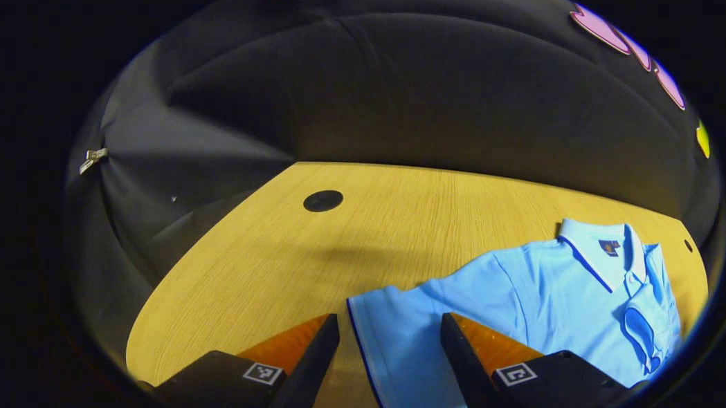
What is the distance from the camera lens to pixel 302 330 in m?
0.11

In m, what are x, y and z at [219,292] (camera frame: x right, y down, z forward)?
(-0.143, 0.090, 0.164)

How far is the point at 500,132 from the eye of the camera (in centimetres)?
23.5

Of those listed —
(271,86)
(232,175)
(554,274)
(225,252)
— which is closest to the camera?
(554,274)

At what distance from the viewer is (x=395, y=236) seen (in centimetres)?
20.5

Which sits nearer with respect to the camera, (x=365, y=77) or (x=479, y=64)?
(x=479, y=64)

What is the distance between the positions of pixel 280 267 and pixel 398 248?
112mm

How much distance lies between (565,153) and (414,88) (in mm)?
237

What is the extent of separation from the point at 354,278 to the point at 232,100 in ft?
1.18

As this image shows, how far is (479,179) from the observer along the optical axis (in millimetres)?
277

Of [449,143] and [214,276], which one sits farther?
[449,143]

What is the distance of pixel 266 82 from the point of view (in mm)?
257

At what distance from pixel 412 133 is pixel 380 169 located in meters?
0.08

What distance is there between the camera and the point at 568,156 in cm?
21.1

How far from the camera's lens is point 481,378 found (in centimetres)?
5.5

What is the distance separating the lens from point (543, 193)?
0.772ft

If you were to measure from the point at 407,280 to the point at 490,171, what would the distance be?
0.24 meters

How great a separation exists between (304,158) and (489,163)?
0.991 ft

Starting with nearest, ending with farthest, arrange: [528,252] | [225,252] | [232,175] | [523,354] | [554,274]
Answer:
[523,354] < [554,274] < [528,252] < [225,252] < [232,175]

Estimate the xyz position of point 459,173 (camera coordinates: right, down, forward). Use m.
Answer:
(0.137, -0.052, 0.296)

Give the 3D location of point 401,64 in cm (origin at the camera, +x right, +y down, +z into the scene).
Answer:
(3.8, -18.9, 21.1)

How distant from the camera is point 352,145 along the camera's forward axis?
329 mm
